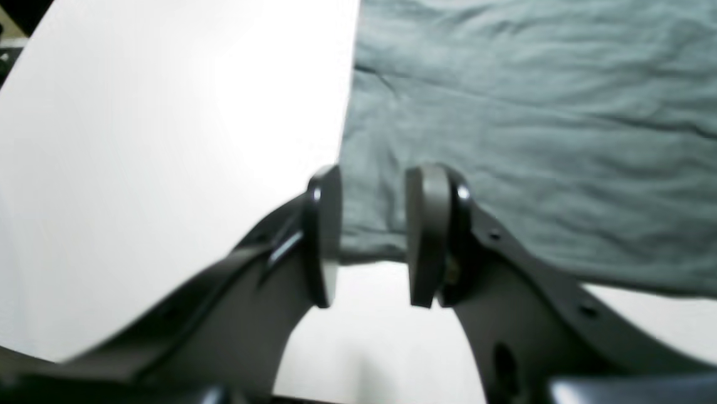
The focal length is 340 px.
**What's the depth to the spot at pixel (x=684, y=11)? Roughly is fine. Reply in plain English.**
Looks like 232 mm.

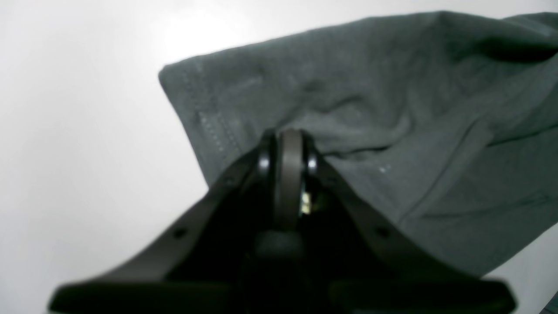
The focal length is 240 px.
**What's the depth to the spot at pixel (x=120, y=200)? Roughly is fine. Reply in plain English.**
Looks like 75 mm.

